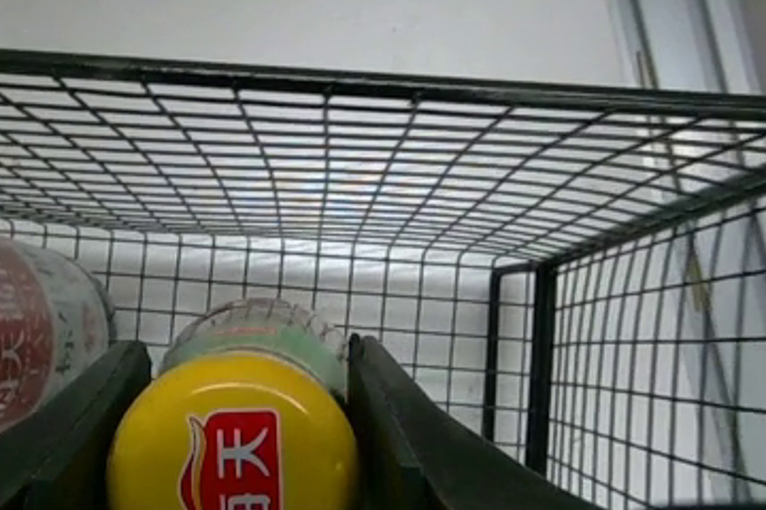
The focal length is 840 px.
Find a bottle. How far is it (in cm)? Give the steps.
Position in the image: (230, 466)
Edge pixels: (108, 470), (353, 445)
Size in pixels = sqrt((353 - 108)^2 + (470 - 445)^2) = 246 px
Physical size ≈ 3.1 cm
Depth = focal length * physical size / size in pixels = 840 * 3.1 / 246 = 10.6 cm
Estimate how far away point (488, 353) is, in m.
0.342
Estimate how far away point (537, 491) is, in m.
0.080
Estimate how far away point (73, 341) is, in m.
0.239
